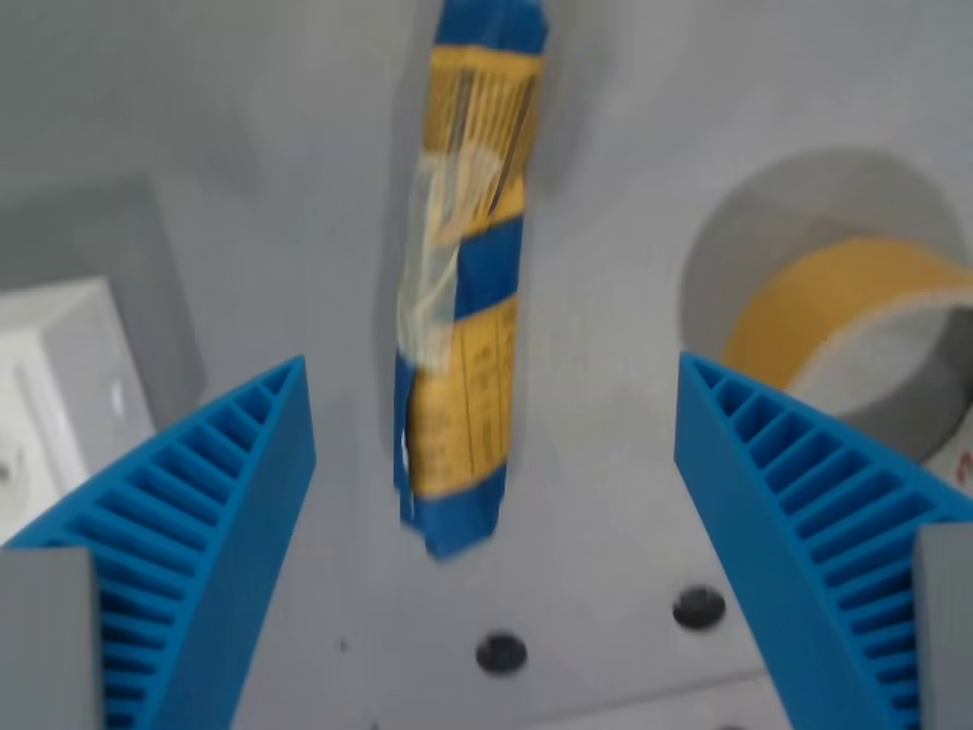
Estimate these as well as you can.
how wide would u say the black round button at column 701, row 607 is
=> 0.7 in
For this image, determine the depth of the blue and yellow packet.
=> 10.0 in
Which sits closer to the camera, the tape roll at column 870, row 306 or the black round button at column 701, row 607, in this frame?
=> the tape roll
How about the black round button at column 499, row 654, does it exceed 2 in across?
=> no
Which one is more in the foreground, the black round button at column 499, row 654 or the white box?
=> the white box
